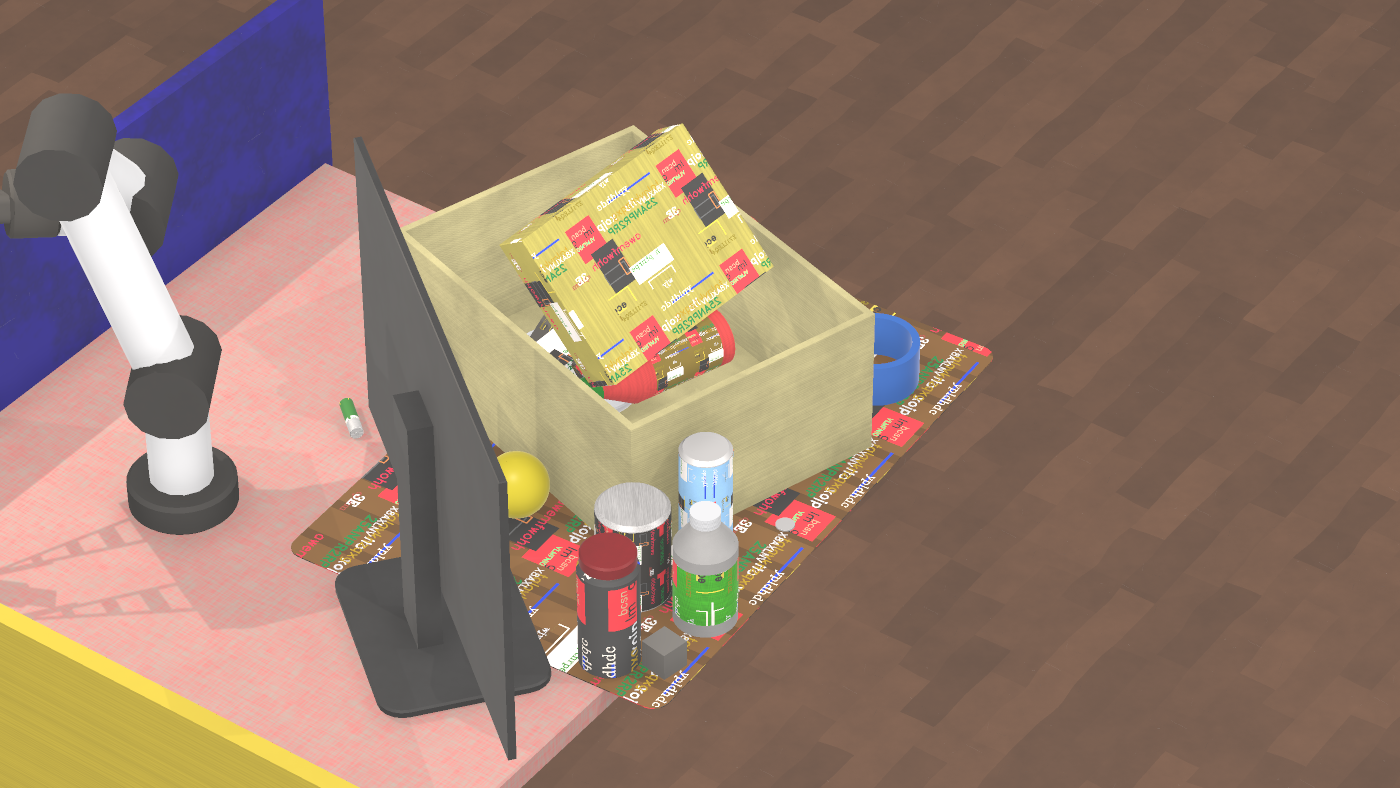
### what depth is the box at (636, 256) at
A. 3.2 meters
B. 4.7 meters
B

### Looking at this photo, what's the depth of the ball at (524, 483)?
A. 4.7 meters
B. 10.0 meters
A

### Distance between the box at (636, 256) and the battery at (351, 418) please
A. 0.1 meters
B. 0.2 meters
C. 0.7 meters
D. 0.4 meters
D

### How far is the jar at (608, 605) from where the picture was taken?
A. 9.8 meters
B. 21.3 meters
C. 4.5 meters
C

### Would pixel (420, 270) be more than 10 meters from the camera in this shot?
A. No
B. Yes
A

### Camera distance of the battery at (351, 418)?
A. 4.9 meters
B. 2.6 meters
A

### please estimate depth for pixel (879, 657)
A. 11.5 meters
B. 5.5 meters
B

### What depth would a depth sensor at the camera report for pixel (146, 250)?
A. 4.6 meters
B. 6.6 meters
A

